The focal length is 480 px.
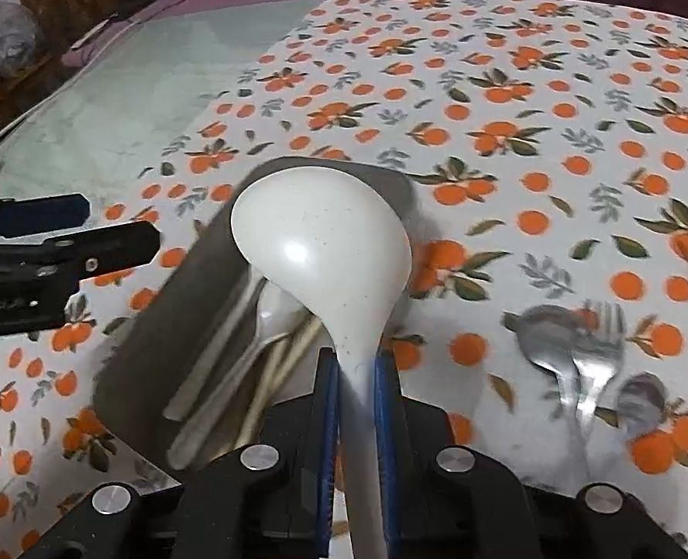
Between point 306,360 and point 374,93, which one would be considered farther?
point 374,93

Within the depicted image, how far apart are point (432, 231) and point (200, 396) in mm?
184

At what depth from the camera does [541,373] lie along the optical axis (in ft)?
0.779

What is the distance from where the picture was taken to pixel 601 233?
0.911 ft

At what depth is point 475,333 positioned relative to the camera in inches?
10.34

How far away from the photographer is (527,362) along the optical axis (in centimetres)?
24.4

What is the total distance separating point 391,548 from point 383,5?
0.669 meters

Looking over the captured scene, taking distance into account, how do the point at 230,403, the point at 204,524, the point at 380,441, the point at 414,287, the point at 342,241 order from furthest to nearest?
the point at 414,287 → the point at 230,403 → the point at 342,241 → the point at 380,441 → the point at 204,524

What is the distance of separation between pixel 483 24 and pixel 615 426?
18.49 inches

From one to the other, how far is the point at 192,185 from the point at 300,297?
1.098 feet

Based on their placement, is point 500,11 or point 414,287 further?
point 500,11

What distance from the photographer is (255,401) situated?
26.6cm

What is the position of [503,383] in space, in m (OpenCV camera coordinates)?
(0.084, 0.056, 0.240)

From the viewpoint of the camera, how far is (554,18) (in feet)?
1.525

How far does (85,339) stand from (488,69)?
43.7 centimetres

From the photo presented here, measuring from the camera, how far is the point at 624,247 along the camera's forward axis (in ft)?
0.876

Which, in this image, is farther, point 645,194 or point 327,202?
point 645,194

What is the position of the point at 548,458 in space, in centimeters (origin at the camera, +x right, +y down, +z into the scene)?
(10.0, 9.0, 20.9)

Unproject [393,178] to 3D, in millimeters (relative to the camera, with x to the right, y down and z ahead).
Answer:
(30, -60, 281)

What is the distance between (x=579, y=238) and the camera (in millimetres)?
281

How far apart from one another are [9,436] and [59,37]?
1758mm

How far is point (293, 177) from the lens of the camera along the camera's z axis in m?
0.139

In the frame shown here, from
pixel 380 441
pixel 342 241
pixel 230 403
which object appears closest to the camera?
pixel 380 441
